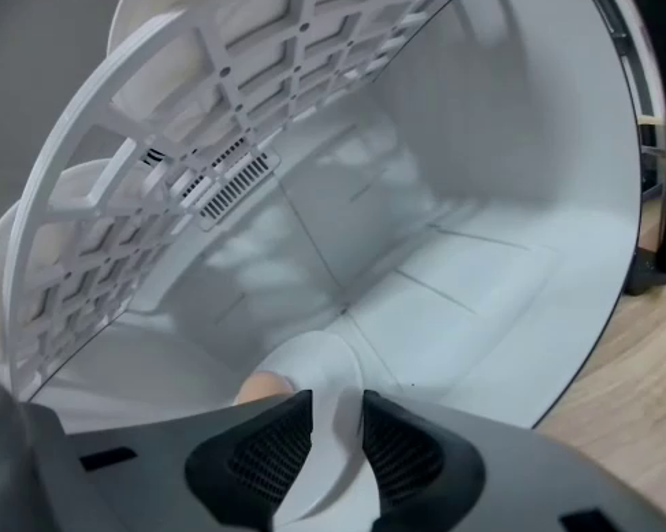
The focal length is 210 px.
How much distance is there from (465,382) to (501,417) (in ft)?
0.082

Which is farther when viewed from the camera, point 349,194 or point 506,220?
point 349,194

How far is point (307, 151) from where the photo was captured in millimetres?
199

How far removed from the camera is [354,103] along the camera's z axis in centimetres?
19.1

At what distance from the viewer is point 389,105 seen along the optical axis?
0.183 m

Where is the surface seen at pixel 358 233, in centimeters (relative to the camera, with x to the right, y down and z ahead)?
(2.9, -3.7, 23.0)

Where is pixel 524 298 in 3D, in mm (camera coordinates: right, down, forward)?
(110, 16, 92)

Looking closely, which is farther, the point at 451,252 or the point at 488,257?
the point at 451,252

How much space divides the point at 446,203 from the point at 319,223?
14.5cm

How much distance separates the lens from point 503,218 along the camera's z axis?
0.484 feet

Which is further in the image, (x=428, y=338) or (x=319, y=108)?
(x=319, y=108)

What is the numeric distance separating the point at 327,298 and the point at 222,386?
16.7cm

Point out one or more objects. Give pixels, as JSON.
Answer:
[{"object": "white grid shelf", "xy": [215, 141]}, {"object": "white plate", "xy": [316, 360]}]

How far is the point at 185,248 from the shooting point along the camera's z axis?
191 millimetres

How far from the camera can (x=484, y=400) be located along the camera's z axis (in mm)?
70

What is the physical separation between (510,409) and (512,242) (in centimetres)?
11.9

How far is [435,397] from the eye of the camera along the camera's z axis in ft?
0.285

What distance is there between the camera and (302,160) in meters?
0.201
